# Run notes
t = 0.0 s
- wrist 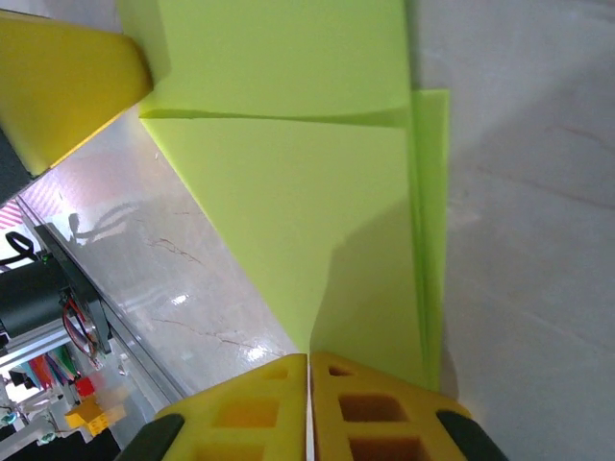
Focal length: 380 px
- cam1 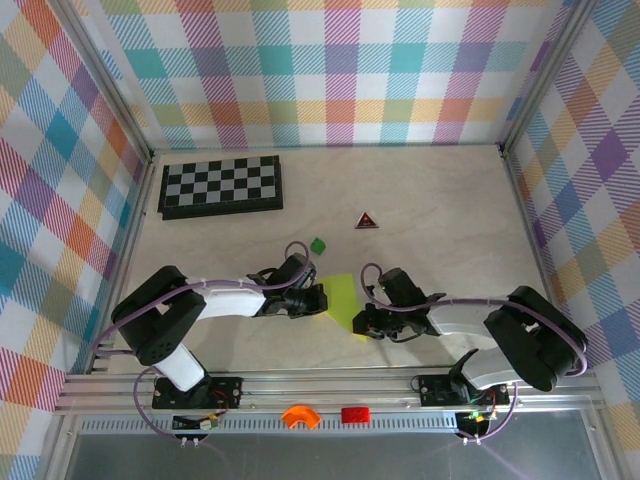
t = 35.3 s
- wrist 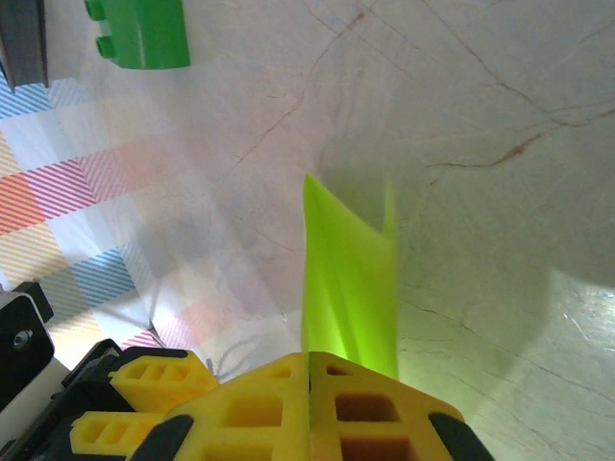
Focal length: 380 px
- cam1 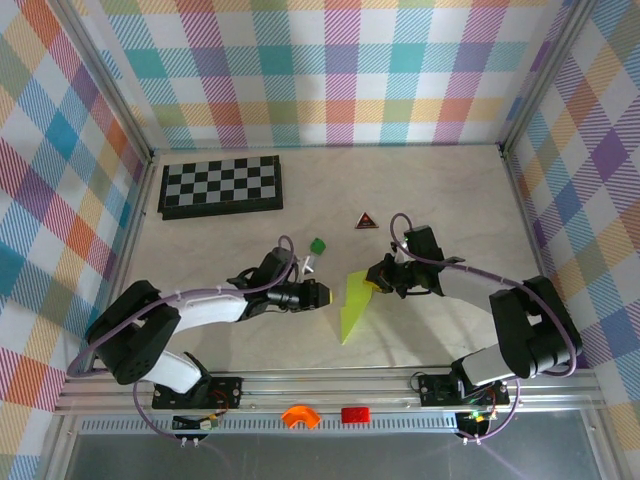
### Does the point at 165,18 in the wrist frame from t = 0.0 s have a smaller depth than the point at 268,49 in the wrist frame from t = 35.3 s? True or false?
True

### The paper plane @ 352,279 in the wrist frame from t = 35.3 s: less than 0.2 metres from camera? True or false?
True

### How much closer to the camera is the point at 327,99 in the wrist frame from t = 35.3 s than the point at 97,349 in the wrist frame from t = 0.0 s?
0.250 metres

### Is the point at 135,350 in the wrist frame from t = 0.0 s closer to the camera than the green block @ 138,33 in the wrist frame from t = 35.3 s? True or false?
False

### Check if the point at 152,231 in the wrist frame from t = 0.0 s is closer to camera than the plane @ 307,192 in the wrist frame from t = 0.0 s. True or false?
False

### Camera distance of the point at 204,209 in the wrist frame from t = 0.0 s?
0.110 metres

